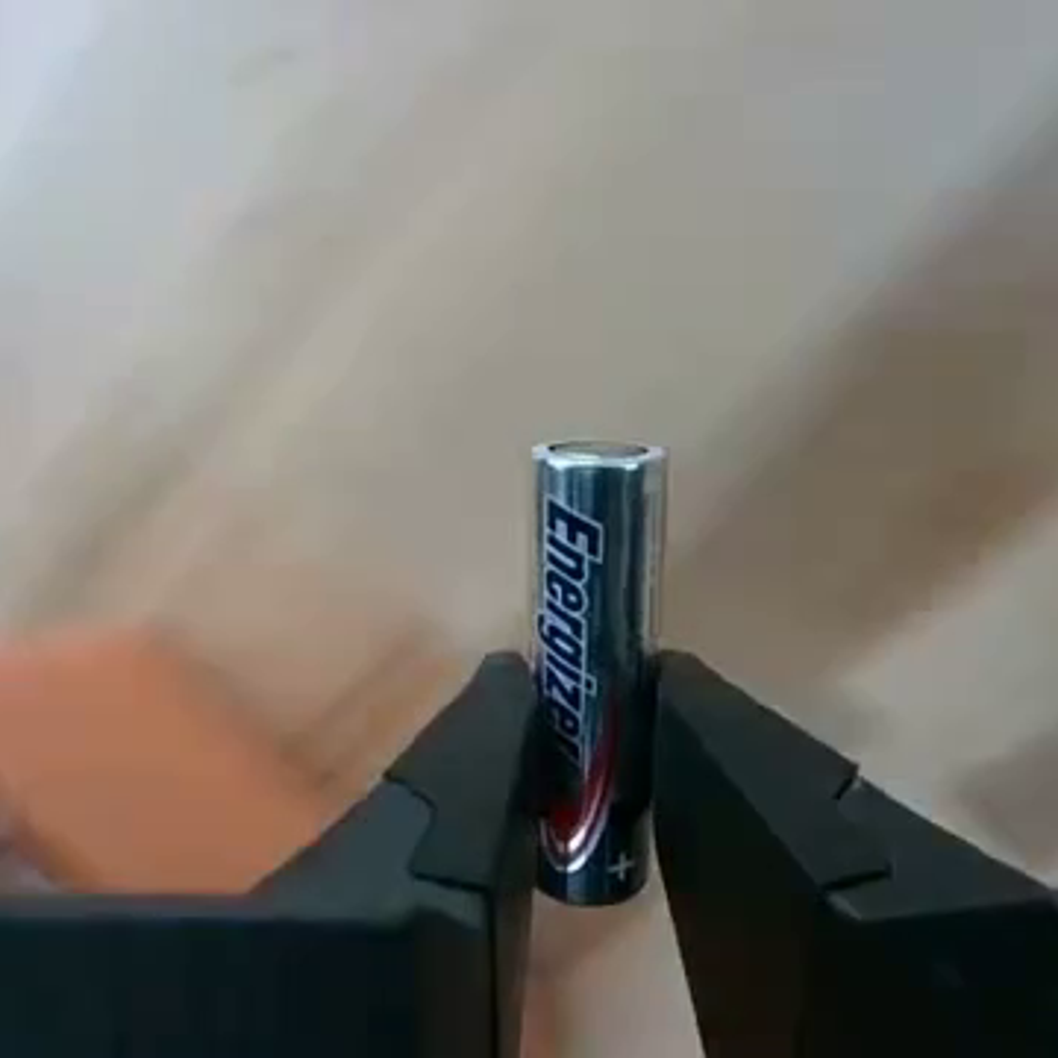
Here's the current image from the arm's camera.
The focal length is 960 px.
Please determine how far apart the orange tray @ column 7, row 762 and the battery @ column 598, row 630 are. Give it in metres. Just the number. 0.109
